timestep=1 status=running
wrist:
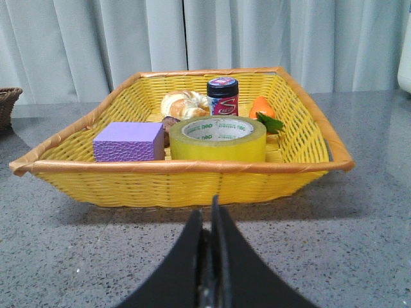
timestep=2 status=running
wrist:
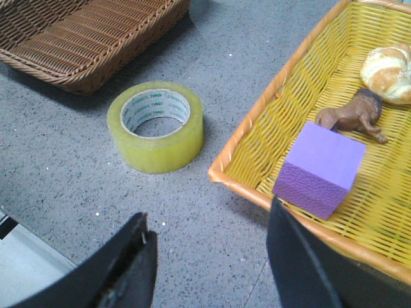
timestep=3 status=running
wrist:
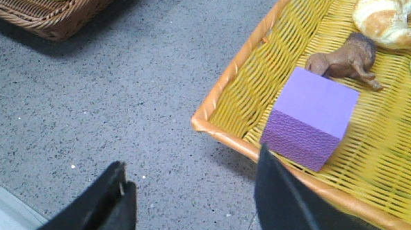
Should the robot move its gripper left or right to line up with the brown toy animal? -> Right
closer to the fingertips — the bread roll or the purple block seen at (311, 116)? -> The purple block
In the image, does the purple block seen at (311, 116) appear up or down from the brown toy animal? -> Down
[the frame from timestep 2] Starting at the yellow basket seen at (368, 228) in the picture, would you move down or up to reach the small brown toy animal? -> Up
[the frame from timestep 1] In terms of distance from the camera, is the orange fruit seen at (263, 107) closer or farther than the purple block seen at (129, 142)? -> Farther
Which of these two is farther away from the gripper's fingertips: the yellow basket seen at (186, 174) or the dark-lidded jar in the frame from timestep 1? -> The dark-lidded jar
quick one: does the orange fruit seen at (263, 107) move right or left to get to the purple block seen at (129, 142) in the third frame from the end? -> Left
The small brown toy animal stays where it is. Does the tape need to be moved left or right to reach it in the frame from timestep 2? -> Right
